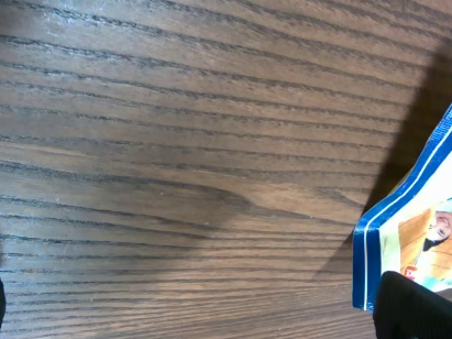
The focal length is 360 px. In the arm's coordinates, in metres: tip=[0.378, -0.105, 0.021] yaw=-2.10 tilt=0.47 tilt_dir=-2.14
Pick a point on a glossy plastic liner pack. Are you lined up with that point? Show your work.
Glossy plastic liner pack: at (444, 233)
Spot straight below the gripper: (142, 230)
Offset right in the picture ≈ 0.151 m
Offset up in the picture ≈ -0.038 m
Picture right, in the arm's axes = (cos(yaw), sin(yaw)) = (cos(-2.10), sin(-2.10)) = (-0.505, -0.863)
Picture up, in the arm's axes = (-sin(yaw), cos(yaw)) = (0.863, -0.505)
Move = offset right × picture right + offset up × picture up = 0.151 × (-0.505, -0.863) + (-0.038) × (0.863, -0.505) = (-0.109, -0.111) m
Goal = tip + move = (0.378, -0.105) + (-0.109, -0.111) = (0.269, -0.216) m
Length of the move = √((-0.109)² + (-0.111)²) = 0.156 m
Lined up (within 0.02 m)? 0.156 ≥ 0.02, so no
